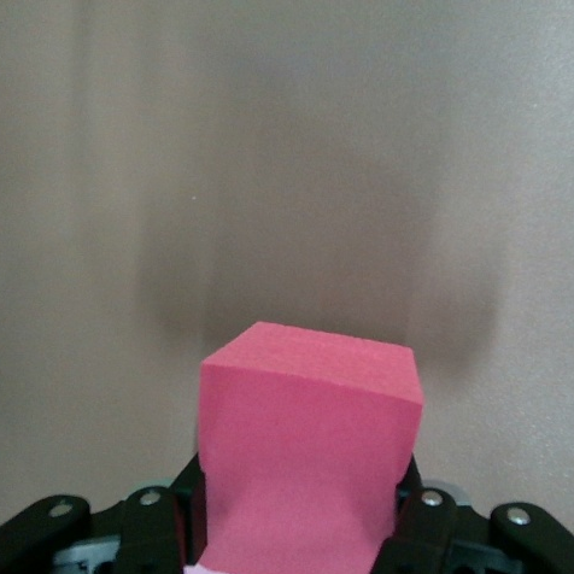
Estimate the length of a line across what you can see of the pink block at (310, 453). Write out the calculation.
Real span ≈ 5.5 cm
Opposite edges: (199, 447), (409, 459)
Span in pixels = sqrt((409 - 199)^2 + (459 - 447)^2) = 210 px
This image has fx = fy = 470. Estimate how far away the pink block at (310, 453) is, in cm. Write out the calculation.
Distance from the camera = focal length * real span / span in pixels = 470 * 5.5 / 210 = 12.3 cm
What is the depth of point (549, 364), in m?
0.172
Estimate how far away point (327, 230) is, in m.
0.188
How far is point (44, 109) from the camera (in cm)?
21.1
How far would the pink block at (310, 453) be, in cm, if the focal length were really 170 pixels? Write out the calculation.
Distance from the camera = focal length * real span / span in pixels = 170 * 5.5 / 210 = 4.5 cm
